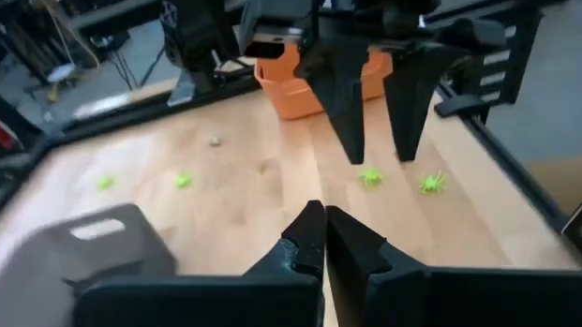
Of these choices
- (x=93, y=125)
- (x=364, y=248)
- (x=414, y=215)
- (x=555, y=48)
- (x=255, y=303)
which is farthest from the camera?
(x=555, y=48)

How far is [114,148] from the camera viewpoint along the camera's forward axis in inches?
22.22

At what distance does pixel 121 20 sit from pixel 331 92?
32.81 inches

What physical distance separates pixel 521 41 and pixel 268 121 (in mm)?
472

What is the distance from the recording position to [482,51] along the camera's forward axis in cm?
21.6

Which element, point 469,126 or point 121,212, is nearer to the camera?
point 121,212

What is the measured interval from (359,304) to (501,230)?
0.860 feet

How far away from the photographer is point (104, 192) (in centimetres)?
47.4

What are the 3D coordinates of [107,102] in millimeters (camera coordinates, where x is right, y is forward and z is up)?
(-431, 712, 143)

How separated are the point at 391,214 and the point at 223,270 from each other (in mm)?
182

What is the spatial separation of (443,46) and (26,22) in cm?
469.7

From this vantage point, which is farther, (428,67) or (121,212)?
(121,212)

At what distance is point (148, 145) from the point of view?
1.769 feet

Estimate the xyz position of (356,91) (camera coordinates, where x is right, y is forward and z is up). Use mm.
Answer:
(40, 187, 45)

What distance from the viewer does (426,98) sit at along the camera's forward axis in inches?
7.92

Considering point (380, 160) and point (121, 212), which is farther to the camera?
point (380, 160)

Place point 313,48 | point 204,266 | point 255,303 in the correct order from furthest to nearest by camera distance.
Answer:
1. point 204,266
2. point 313,48
3. point 255,303

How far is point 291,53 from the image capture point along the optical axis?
0.519 meters

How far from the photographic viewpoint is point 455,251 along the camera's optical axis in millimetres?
262

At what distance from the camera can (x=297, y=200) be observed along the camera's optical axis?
1.164ft

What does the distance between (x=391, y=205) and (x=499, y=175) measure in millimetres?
113

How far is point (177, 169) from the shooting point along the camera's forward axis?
464 millimetres

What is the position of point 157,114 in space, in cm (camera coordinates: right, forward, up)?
(-26.2, 59.8, 9.6)
